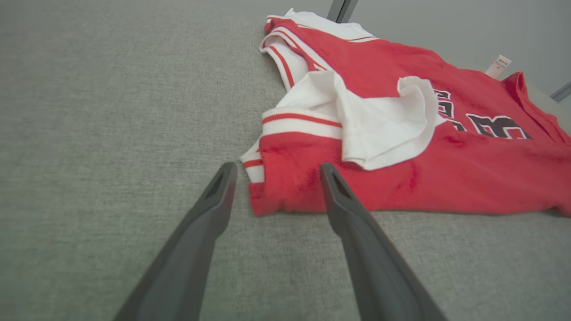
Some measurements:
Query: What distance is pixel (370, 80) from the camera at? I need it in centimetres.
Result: Depth: 21.0 cm.
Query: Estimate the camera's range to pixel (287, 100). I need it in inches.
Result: It's roughly 5.5 in from the lens.
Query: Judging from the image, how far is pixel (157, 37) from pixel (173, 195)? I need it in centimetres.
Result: Roughly 15.8 cm.
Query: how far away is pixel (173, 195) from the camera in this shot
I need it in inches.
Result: The depth is 4.3 in.
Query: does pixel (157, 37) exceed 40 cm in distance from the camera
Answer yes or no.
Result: No.
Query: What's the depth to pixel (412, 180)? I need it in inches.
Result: I'd estimate 5.5 in.
